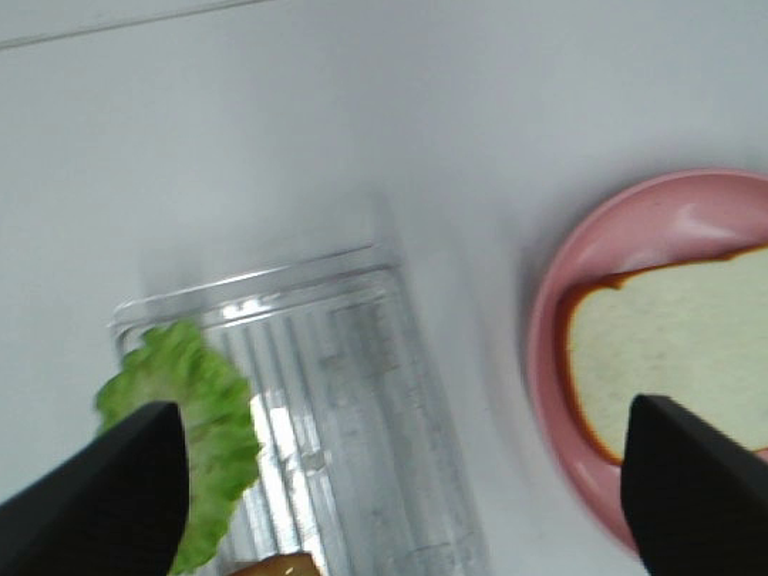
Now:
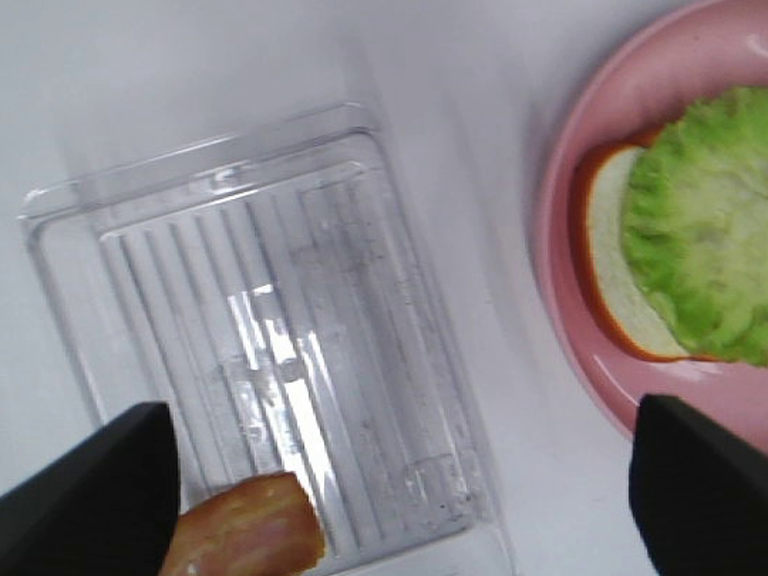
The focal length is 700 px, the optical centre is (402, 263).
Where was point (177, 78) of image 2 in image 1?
[240, 217]
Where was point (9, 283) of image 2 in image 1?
[90, 377]
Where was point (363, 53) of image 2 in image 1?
[389, 202]
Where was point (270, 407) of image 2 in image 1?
[294, 493]
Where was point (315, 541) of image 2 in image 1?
out of view
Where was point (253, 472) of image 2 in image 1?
[276, 551]
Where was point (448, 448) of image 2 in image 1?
[448, 538]
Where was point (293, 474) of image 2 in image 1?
[310, 554]
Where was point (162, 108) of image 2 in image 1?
[227, 240]
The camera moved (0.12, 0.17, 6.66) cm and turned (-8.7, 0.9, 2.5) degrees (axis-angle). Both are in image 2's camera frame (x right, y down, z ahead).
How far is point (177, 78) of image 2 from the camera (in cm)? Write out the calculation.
Match in image 1: (240, 217)
Lens distortion: small
Without the rotation = (240, 217) rotated by (8.7, -0.9, -2.5) degrees = (221, 116)
Shift in x = 221 − 177 = 44 px
Pixels from centre = 221 − 402 = -181 px
Depth = (focal length × move right − pixels from centre × move ahead) / shift = (700 × 0.12 − (-181) × 6.66) / 44 = (84 − (-1205.46)) / 44 = 1289.46 / 44 = 29.3 cm
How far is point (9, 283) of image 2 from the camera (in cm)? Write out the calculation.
Match in image 1: (90, 377)
Lens distortion: small
Without the rotation = (90, 377) rotated by (8.7, -0.9, -2.5) degrees = (84, 284)
Shift in x = 84 − 9 = 75 px
Pixels from centre = 84 − 402 = -318 px
Depth = (focal length × move right − pixels from centre × move ahead) / shift = (700 × 0.12 − (-318) × 6.66) / 75 = (84 − (-2117.88)) / 75 = 2201.88 / 75 = 29.4 cm
